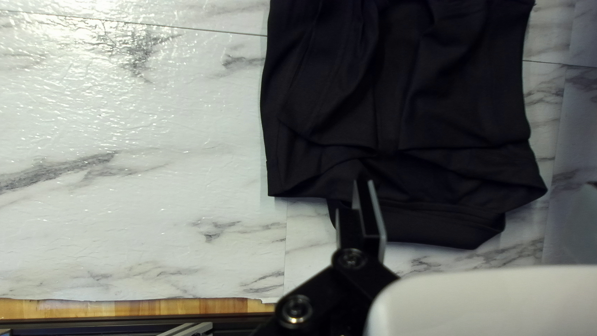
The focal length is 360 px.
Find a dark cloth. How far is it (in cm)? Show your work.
Position in the image: (393, 108)
Edge pixels: (262, 124), (528, 124)
Size in pixels = 528 - 262 = 266 px
Real size ≈ 27.8 cm
Distance from the camera = focal length × real size / size in pixels = 360 × 27.8 / 266 = 37.6 cm
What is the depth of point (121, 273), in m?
0.369
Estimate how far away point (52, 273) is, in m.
0.359
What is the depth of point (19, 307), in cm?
36.2
